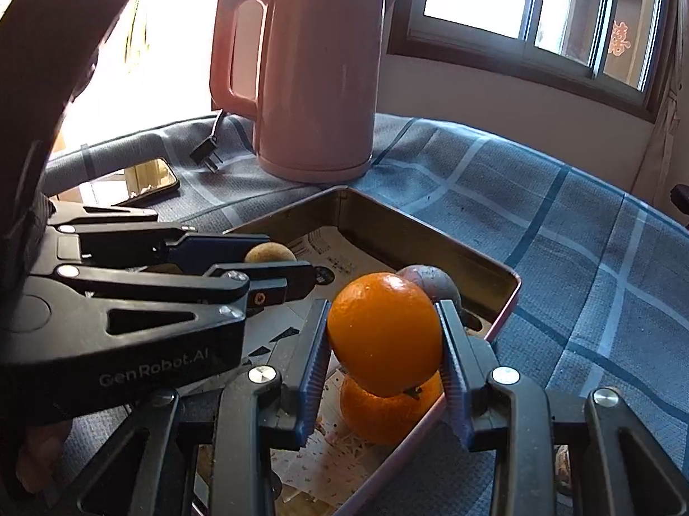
Query: If the image is revealed gradually from the bottom up, which of the orange at pixel (383, 330) or the pink kettle at pixel (312, 111) appears first? Format: JSON
Result: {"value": "the orange"}
Query: For a product photo, which of the pink kettle at pixel (312, 111) or the orange at pixel (383, 330) would need the bigger light tent? Format: JSON
Result: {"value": "the pink kettle"}
Query: For a close-range photo scan at the same distance, which of the pink kettle at pixel (312, 111) or the orange at pixel (383, 330) would take fewer shots to cover completely? Format: JSON
Result: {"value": "the orange"}
Query: Which wording, closer to or farther from, turns 'the orange at pixel (383, 330) is ___ the lens than the pink kettle at pixel (312, 111)' into an incorrect statement? Format: JSON
Result: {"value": "farther from"}
